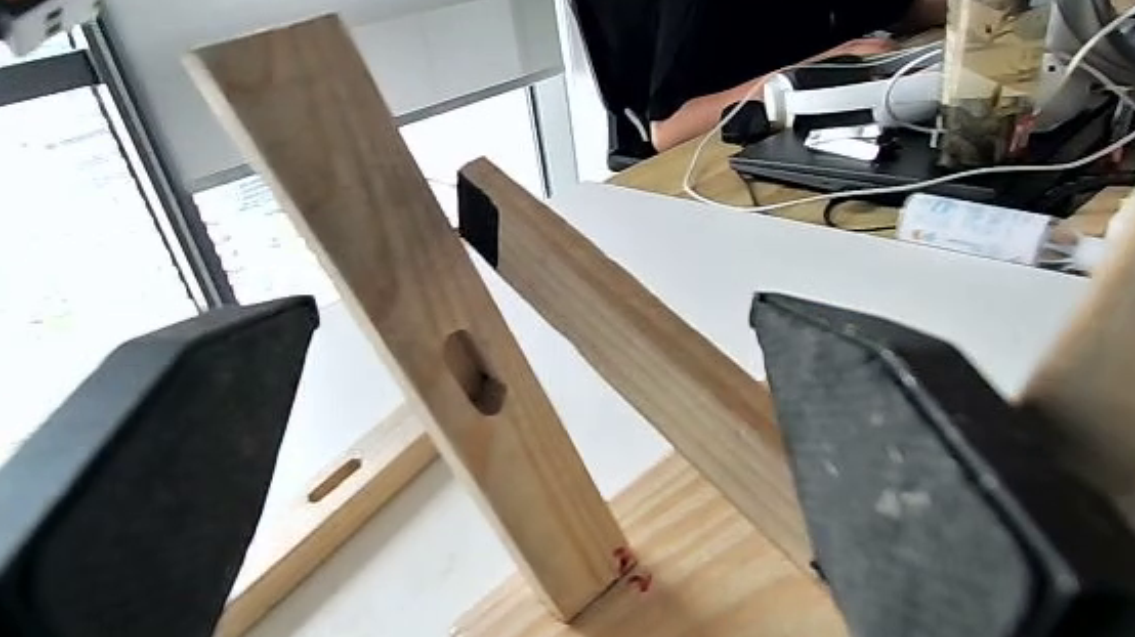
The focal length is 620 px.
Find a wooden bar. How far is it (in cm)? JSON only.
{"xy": [332, 121], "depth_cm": 13.5}
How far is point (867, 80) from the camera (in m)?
0.679
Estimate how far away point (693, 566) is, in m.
0.239
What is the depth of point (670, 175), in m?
0.706
